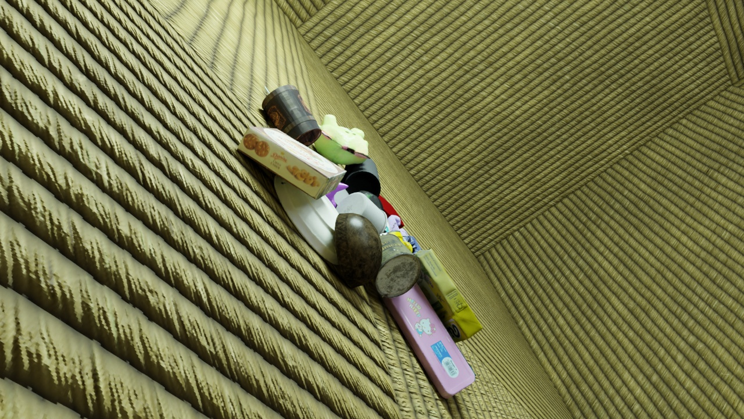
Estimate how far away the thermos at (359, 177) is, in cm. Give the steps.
Edge pixels: (342, 181), (379, 181)
Real span across the line of sight: about 9.3 cm
Span in the image = 379 - 342 = 37 px
Focal length: about 530 px
Depth = focal length * real span / span in the image = 530 * 9.3 / 37 = 133.2 cm
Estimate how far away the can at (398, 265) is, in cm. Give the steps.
Edge pixels: (390, 233), (390, 297)
Real span across the line of sight: about 11.3 cm
Span in the image = 297 - 233 = 64 px
Depth = focal length * real span / span in the image = 530 * 11.3 / 64 = 93.6 cm
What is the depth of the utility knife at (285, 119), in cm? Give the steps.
Edge pixels: (275, 89), (309, 146)
Real span across the line of sight: about 14.7 cm
Span in the image = sqrt((309 - 275)^2 + (146 - 89)^2) = 66 px
Depth = focal length * real span / span in the image = 530 * 14.7 / 66 = 118.0 cm
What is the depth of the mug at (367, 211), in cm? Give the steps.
Edge pixels: (337, 203), (385, 228)
Real span across the line of sight: about 10.4 cm
Span in the image = sqrt((385 - 337)^2 + (228 - 203)^2) = 54 px
Depth = focal length * real span / span in the image = 530 * 10.4 / 54 = 102.1 cm
